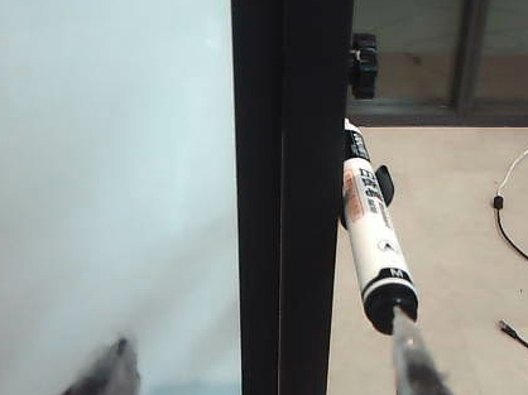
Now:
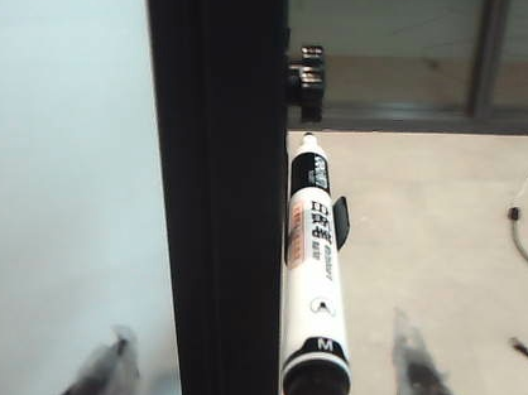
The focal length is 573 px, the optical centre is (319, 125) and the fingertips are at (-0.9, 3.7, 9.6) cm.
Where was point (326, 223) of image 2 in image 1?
[374, 185]
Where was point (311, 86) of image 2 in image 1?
[366, 67]
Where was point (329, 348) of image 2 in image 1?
[400, 275]
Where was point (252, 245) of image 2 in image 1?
[315, 205]
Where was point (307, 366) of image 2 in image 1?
[385, 289]
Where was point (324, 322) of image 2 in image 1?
[391, 257]
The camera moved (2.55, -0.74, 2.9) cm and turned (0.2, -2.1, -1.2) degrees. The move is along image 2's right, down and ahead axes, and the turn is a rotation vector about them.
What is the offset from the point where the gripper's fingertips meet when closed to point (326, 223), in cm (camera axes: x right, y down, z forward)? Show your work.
In image 1: (374, 185)
Lens distortion: small
Corrected for the turn = (374, 185) rotated by (-0.2, 2.1, 1.2) degrees = (394, 189)
Disparity in x = 394 − 326 = 68 px
Pixels from centre = 394 − 319 = 75 px
Depth = (focal length × move right − pixels from centre × move ahead) / disparity = (573 × 2.55 − 75 × 2.9) / 68 = (1461.15 − 217.5) / 68 = 1243.65 / 68 = 18.3 cm
Right of the camera = (x − centre x) × depth / focal length = (326 − 319) × 18.3 / 573 = 0.2 cm
Down from the camera = (y − centre y) × depth / focal length = (223 − 125) × 18.3 / 573 = 3.1 cm
Offset = (right, down, depth) − fingertips = (0.2, 3.1, 18.3) − (-0.9, 3.7, 9.6) = (1.1, -0.6, 8.7) cm
If I closed now, would that point be between the fingertips? no
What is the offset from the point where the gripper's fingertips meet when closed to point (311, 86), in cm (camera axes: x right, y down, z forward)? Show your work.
In image 1: (366, 67)
Lens distortion: small
Corrected for the turn = (366, 67) rotated by (-0.2, 2.1, 1.2) degrees = (388, 70)
Disparity in x = 388 − 311 = 77 px
Pixels from centre = 388 − 319 = 69 px
Depth = (focal length × move right − pixels from centre × move ahead) / disparity = (573 × 2.55 − 69 × 2.9) / 77 = (1461.15 − 200.1) / 77 = 1261.05 / 77 = 16.4 cm
Right of the camera = (x − centre x) × depth / focal length = (311 − 319) × 16.4 / 573 = -0.2 cm
Down from the camera = (y − centre y) × depth / focal length = (86 − 125) × 16.4 / 573 = -1.1 cm
Offset = (right, down, depth) − fingertips = (-0.2, -1.1, 16.4) − (-0.9, 3.7, 9.6) = (0.7, -4.8, 6.8) cm
If I closed now, would that point be between the fingertips? no
